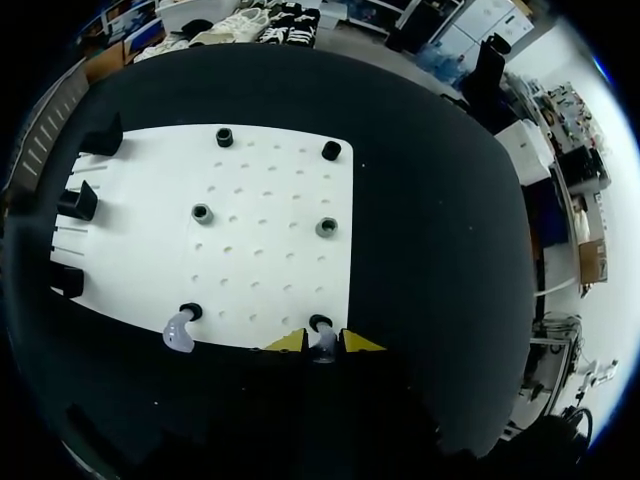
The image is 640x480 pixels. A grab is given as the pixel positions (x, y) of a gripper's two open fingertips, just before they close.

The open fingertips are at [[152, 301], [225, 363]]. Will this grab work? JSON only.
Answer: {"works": true}

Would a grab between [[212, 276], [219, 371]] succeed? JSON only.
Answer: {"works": false, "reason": "slips"}

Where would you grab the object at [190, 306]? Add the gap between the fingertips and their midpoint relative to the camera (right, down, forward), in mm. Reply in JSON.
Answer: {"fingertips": [[164, 324], [217, 320]], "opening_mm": 37, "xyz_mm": [-79, 42, 101]}

